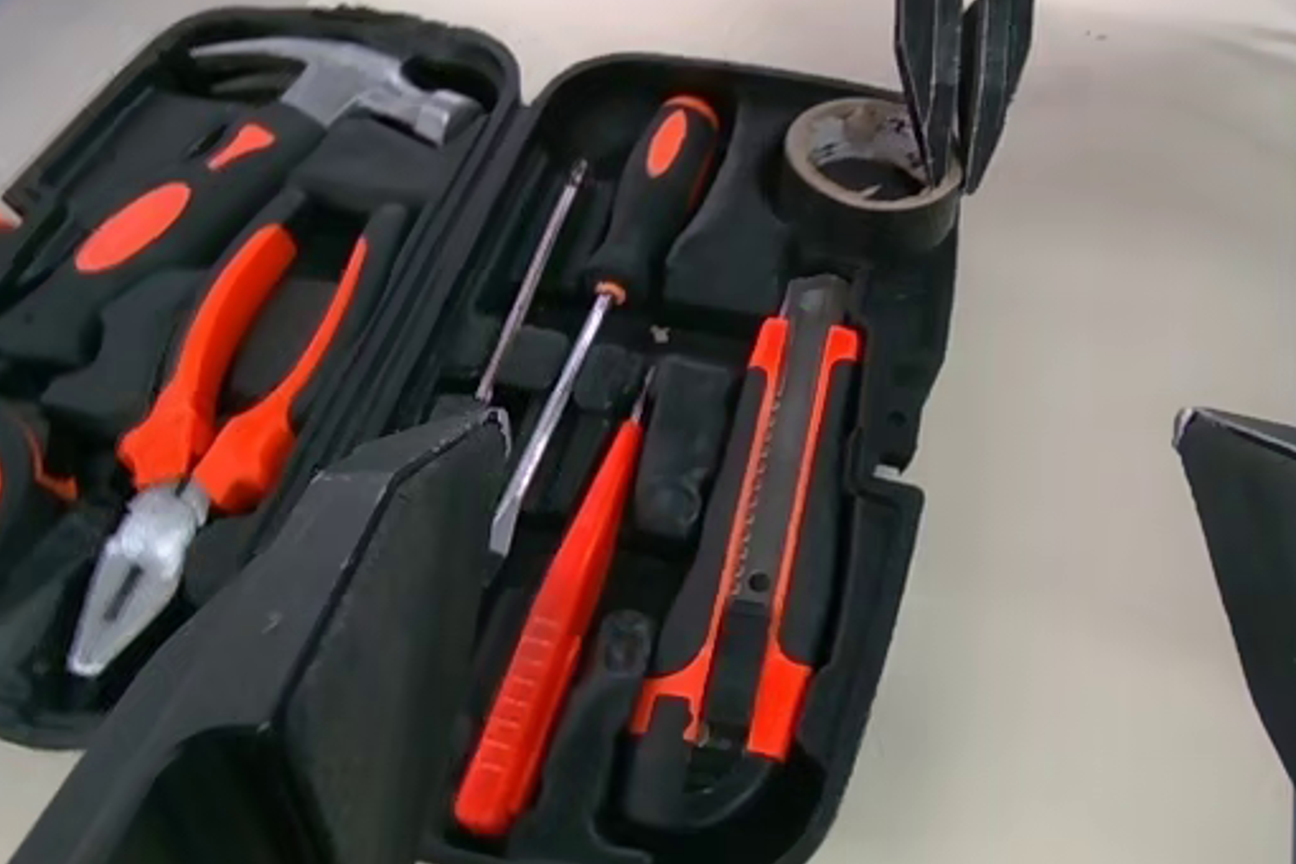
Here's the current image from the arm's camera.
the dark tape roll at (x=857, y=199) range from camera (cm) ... 28.7
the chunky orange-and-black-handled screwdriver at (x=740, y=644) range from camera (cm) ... 23.1
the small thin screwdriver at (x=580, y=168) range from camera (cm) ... 31.7
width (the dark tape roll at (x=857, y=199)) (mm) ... 52
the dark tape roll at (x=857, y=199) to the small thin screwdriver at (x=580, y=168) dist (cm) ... 9.1
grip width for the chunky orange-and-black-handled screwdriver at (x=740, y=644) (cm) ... 3.4
